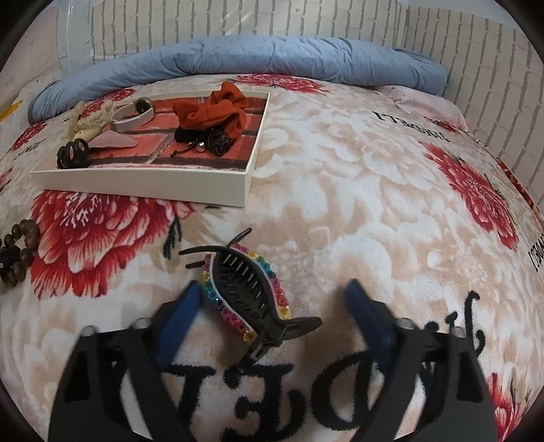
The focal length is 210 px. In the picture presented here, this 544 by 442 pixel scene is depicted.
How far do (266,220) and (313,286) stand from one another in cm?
6.3

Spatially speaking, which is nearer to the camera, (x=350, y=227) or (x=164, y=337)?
(x=164, y=337)

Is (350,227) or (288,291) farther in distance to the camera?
(350,227)

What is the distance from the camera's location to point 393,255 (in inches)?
5.56

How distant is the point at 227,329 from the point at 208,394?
4.1 centimetres

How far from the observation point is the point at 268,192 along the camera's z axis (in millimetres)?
181

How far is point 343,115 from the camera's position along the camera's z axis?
331 mm

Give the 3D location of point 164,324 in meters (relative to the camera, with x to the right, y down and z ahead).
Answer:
(-0.044, 0.041, 0.069)

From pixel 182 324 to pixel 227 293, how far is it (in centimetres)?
2.9

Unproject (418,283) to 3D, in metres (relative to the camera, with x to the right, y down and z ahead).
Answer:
(0.111, 0.046, 0.127)

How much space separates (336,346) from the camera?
98 millimetres

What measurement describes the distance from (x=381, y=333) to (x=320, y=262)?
0.072m

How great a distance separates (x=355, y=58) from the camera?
529 millimetres

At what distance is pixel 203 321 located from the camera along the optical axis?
4.23 inches

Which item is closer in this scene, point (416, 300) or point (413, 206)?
point (416, 300)

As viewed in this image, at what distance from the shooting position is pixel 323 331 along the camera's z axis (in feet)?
0.346

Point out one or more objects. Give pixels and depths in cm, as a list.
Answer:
- hair clip (248, 292): 10.3 cm

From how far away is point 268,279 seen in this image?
4.25 inches
